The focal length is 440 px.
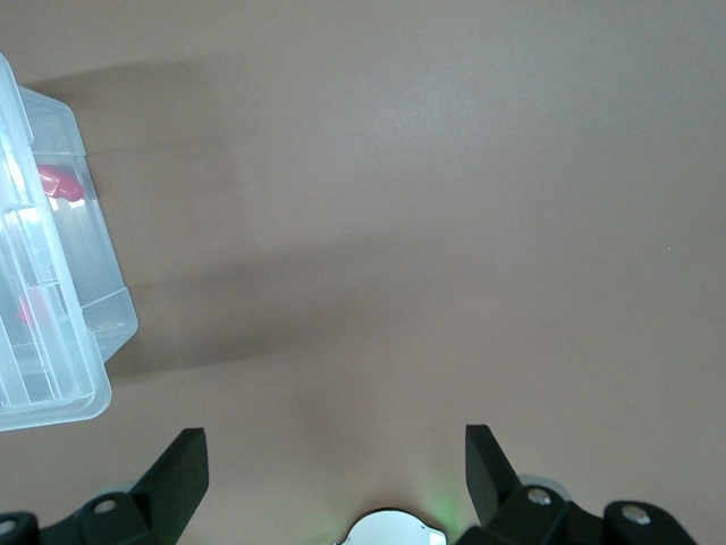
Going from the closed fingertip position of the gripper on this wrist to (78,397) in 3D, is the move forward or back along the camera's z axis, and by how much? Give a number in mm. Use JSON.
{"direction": "forward", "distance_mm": 296}

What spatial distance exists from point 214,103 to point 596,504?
0.846m

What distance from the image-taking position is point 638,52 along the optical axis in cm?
55.4

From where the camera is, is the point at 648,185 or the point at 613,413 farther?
the point at 613,413

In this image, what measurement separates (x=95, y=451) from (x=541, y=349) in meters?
0.725

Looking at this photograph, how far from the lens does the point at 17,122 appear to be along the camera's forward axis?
40.4cm

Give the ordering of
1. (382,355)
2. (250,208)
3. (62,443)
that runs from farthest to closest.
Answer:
(62,443), (382,355), (250,208)

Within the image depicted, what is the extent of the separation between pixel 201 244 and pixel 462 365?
1.378 feet

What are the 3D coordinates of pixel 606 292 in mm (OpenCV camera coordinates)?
(346, 26, 628)

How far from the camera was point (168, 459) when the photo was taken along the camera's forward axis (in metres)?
0.126

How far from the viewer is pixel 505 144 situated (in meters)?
0.584

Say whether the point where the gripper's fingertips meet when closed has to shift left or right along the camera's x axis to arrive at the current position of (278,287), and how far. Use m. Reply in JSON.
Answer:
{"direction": "left", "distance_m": 0.116}

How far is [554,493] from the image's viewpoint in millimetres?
105

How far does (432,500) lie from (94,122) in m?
0.758

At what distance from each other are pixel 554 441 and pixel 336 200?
50.3 centimetres

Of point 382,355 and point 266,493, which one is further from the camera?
point 266,493

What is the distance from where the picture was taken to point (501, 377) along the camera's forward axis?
0.663 metres

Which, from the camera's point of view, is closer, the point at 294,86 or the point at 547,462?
the point at 294,86

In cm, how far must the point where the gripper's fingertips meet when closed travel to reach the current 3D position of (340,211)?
46.9

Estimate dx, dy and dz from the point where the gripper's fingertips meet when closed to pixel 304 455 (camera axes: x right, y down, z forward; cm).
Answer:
(-8.8, 23.1, 53.8)

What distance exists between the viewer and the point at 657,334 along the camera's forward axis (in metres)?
0.642

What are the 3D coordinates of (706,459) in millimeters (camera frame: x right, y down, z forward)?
(538, 292, 688)

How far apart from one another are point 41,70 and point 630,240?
827mm

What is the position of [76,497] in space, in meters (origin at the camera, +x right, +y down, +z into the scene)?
(-0.485, 0.375, 0.729)

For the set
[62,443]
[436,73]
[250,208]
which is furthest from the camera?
[62,443]

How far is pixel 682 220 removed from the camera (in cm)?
60.2

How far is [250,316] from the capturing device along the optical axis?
0.647m
